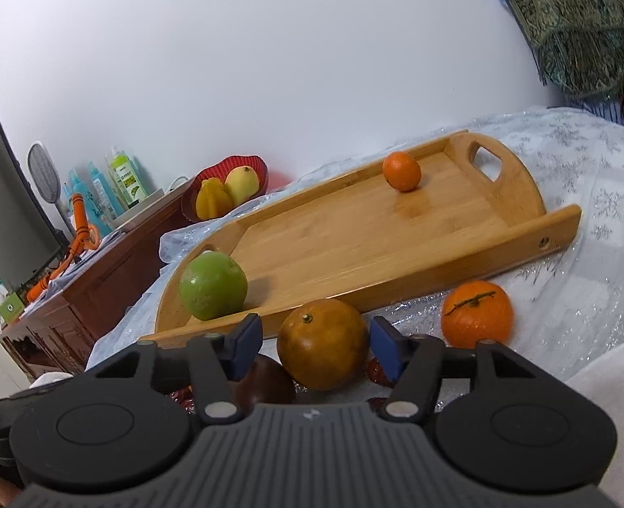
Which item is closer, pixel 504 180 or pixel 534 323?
pixel 534 323

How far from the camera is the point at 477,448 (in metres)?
0.042

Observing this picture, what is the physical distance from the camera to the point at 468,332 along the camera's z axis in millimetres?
127

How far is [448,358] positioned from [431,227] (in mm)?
159

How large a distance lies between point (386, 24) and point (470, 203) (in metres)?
0.548

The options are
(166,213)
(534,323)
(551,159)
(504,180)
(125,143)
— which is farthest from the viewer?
(125,143)

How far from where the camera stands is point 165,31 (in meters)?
0.606

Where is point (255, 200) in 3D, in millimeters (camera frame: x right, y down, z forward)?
(-104, -99, 562)

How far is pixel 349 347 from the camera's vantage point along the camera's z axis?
0.409ft

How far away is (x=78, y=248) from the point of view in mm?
593

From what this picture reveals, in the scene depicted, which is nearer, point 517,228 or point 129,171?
point 517,228

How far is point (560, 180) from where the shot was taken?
0.650ft

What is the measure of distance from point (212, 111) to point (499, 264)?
76.5 centimetres

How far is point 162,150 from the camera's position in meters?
0.802

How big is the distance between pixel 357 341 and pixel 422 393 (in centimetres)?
6.5

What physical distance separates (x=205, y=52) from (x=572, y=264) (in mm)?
829

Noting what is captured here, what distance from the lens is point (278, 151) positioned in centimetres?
74.2

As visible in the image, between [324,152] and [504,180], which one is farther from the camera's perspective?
[324,152]

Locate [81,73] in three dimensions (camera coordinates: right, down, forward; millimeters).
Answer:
(-785, -605, 694)

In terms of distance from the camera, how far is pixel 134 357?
0.078m

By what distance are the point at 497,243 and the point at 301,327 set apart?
0.378 ft

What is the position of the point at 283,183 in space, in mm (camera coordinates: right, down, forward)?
(-73, -182, 784)

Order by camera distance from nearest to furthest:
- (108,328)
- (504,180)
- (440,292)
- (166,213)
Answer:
(440,292) < (504,180) < (108,328) < (166,213)
